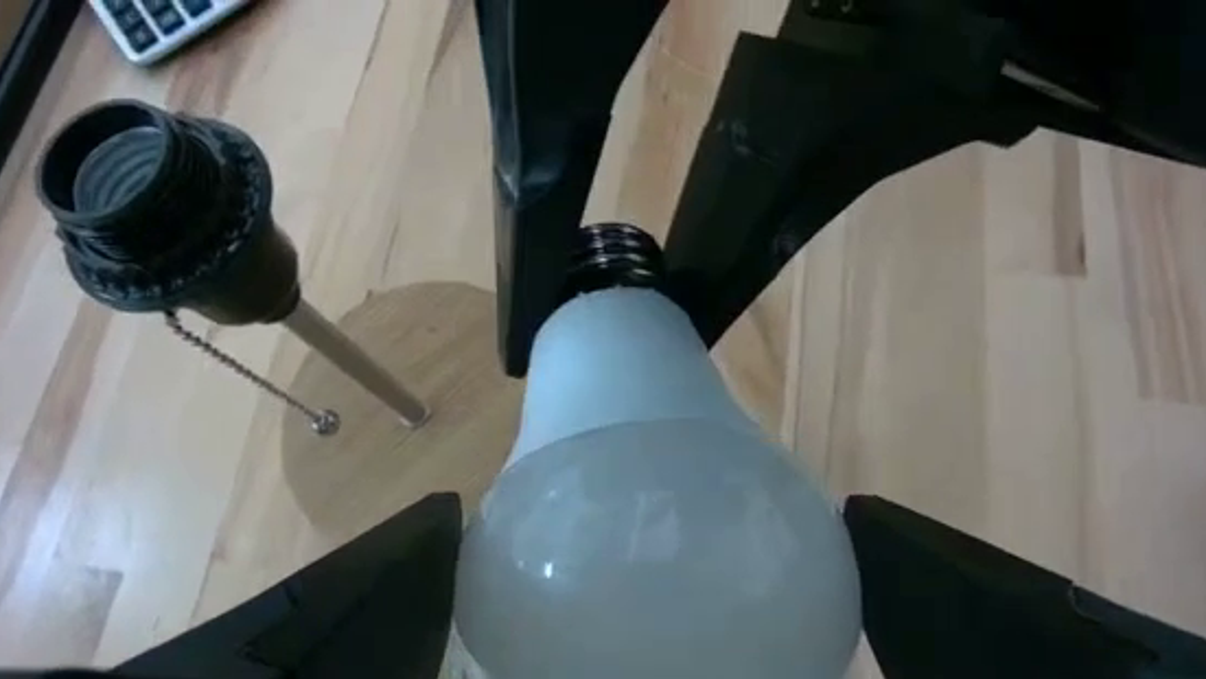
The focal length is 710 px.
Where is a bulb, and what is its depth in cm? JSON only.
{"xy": [659, 612], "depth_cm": 8.3}
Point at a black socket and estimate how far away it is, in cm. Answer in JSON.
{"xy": [154, 176], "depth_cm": 15.5}
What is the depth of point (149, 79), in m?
0.48
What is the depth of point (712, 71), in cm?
41.7
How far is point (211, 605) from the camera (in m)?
0.35
